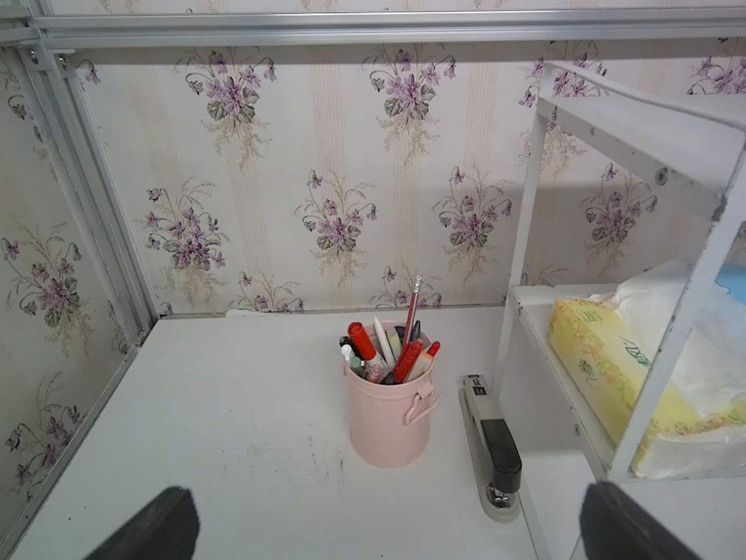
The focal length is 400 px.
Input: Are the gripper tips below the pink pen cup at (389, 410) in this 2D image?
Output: Yes
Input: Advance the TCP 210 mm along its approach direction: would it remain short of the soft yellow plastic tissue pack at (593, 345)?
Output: No
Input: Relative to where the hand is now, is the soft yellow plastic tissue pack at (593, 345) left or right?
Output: Right
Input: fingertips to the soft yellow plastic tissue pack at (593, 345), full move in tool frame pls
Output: Right by 139 mm, then down by 80 mm, then forward by 167 mm
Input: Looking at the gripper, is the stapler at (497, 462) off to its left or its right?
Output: Right
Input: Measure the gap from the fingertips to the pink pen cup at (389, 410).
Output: About 303 mm
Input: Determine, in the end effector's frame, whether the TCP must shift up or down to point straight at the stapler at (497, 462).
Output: Down
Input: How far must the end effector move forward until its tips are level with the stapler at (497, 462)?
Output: About 198 mm
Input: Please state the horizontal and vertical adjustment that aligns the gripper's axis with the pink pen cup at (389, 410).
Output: Left by 3 mm, then down by 197 mm
